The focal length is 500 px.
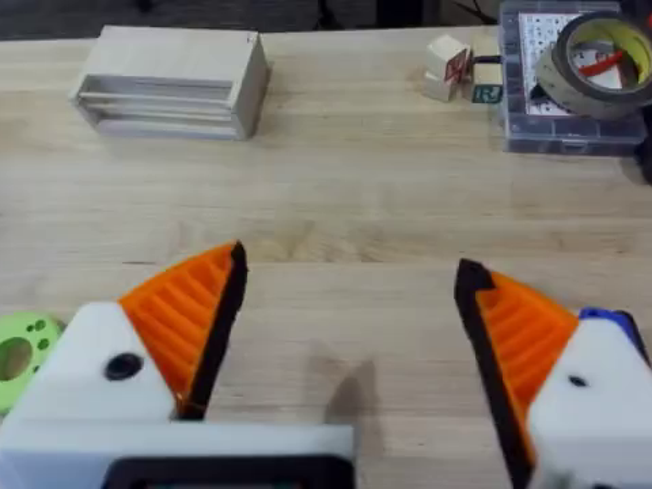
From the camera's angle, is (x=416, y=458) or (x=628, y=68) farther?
(x=628, y=68)

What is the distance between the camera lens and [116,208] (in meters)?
0.52

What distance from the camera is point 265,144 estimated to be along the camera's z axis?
0.54 metres

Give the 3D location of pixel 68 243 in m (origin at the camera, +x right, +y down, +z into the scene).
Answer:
(-0.259, -0.001, 0.511)

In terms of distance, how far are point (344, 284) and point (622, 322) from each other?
232 mm

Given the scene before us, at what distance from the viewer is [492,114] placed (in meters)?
0.53

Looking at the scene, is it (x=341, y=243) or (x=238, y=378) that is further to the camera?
(x=341, y=243)

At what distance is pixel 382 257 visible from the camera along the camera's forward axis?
0.47 metres

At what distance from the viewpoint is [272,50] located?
1.995ft

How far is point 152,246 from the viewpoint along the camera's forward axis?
50.0cm

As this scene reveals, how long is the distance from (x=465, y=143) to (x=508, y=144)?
1.77 inches

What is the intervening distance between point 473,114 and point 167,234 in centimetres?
34.7

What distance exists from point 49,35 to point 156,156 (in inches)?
76.18

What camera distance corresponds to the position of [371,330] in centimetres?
44.0

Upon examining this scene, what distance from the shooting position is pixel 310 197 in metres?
0.51

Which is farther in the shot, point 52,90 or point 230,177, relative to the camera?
point 52,90

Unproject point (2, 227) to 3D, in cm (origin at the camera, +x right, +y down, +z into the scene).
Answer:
(-33.5, -1.8, 52.8)
